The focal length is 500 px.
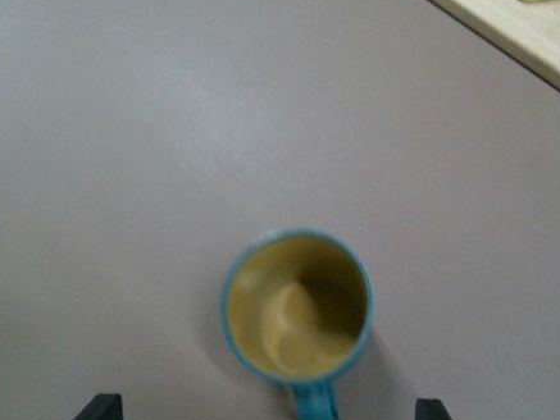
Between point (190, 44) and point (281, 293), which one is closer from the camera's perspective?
point (281, 293)

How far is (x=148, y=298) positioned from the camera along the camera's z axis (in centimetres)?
37.6

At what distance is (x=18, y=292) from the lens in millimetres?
396

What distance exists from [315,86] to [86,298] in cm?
25.2

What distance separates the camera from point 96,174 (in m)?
0.426

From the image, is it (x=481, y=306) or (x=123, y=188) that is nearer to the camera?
(x=481, y=306)

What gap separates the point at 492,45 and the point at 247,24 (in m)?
0.213

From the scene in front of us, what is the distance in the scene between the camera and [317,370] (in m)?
0.335

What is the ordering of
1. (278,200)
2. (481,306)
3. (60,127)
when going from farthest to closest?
(60,127) → (278,200) → (481,306)

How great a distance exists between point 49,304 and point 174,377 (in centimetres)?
12.0

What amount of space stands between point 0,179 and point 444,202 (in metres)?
0.372

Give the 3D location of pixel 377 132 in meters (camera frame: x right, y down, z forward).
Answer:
(0.078, -0.062, 0.398)

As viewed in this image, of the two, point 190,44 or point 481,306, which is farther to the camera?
point 190,44

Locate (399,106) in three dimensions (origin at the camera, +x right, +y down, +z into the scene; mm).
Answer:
(97, -83, 403)

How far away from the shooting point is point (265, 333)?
0.350 metres

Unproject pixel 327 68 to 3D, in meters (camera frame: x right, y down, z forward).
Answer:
(0.041, -0.120, 0.428)

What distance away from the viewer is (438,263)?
1.149 feet

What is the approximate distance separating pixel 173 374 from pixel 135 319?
52 mm

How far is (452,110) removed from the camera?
394mm

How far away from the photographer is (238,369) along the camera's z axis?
34.5 centimetres

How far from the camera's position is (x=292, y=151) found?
0.403m

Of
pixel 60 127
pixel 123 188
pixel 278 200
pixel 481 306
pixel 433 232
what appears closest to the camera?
pixel 481 306

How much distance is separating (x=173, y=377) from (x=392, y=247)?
18.3 centimetres
